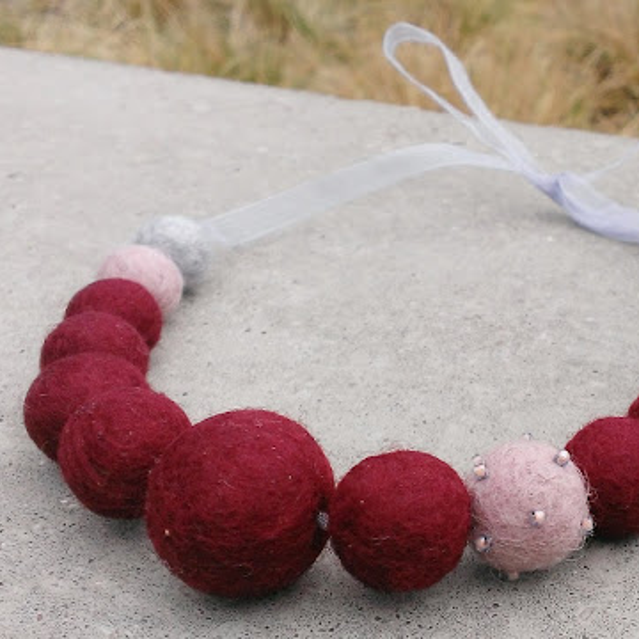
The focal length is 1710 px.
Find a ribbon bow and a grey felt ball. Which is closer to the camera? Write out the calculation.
Ribbon bow: pixel (586, 194), depth: about 48.0 cm
Grey felt ball: pixel (180, 244), depth: about 43.3 cm
Depths: 43.3 < 48.0
Closer to the camera: grey felt ball
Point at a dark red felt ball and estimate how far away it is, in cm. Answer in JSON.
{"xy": [240, 503], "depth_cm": 31.4}
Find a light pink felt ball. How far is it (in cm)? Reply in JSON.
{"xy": [526, 506], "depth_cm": 33.0}
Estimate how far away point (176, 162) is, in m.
0.518
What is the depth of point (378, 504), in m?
0.322
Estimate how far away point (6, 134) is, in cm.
53.3
